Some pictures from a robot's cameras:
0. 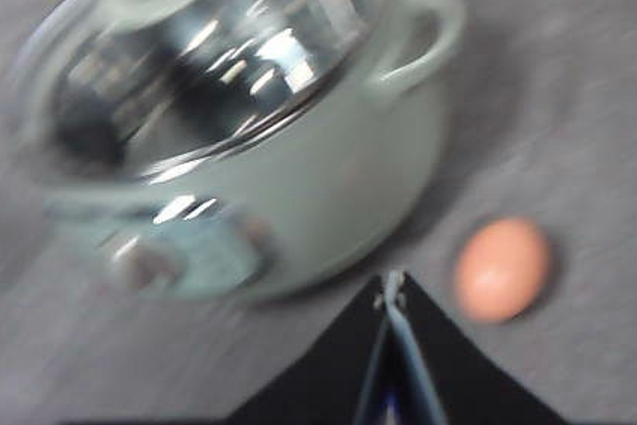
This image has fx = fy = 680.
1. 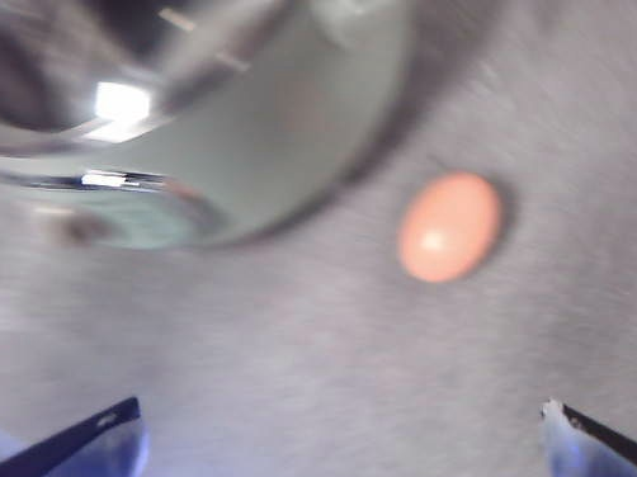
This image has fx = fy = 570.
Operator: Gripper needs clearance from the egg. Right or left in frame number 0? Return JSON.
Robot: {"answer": "left"}
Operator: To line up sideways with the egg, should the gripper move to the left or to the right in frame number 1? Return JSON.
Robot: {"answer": "right"}
